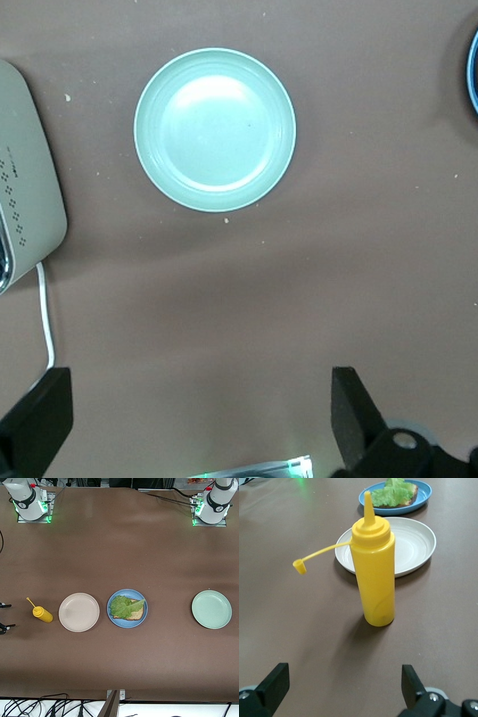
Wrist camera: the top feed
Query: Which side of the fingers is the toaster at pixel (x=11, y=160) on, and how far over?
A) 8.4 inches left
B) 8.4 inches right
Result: A) 8.4 inches left
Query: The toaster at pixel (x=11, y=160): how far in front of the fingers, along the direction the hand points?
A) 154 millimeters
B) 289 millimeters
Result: B) 289 millimeters
